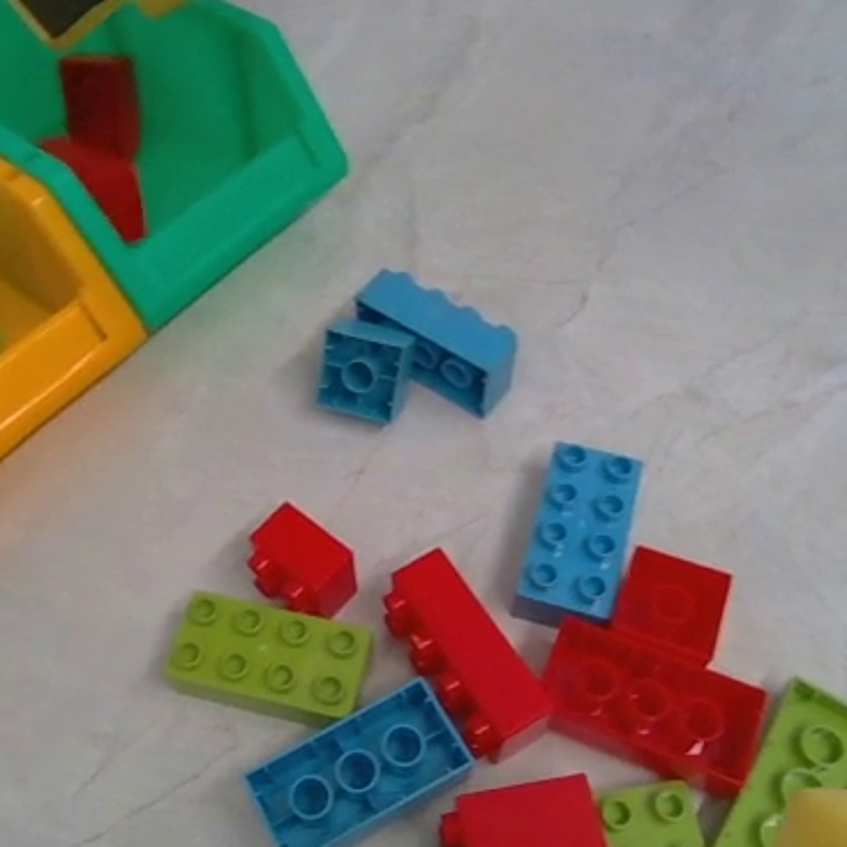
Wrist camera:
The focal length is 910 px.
Operator: Scanning upward from the bottom edge of the image, which of the lime brick at pixel (241, 654) or the long blue brick at pixel (589, 495) do you hit first?
Robot: the lime brick
Operator: If the hollow blue lego at pixel (395, 753) were packed so it is in the same image column as the long blue brick at pixel (589, 495), would that mean pushing it right?
Robot: yes
Operator: Which horizontal direction in the camera image points from the long blue brick at pixel (589, 495) toward the hollow blue lego at pixel (395, 753): right or left?
Robot: left
Operator: Sliding a ruler held flat across the picture from its top edge downward, which of the hollow blue lego at pixel (395, 753) or the long blue brick at pixel (589, 495) does the ruler reach first?
Robot: the long blue brick
